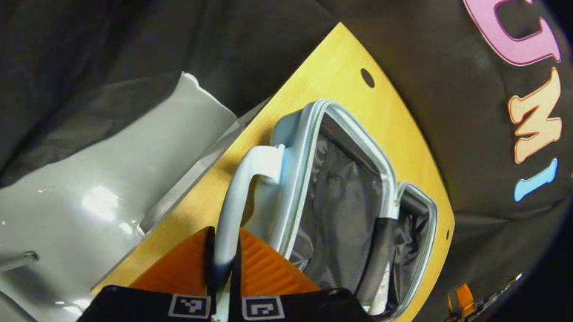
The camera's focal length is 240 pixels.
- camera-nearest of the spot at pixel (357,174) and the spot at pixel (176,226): the spot at pixel (176,226)
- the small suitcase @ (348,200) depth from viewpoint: 299 mm
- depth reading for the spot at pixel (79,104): 447 mm
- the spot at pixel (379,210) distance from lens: 333 mm
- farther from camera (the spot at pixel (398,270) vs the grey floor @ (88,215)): the grey floor @ (88,215)
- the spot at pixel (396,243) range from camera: 437 mm
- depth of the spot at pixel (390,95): 590 mm
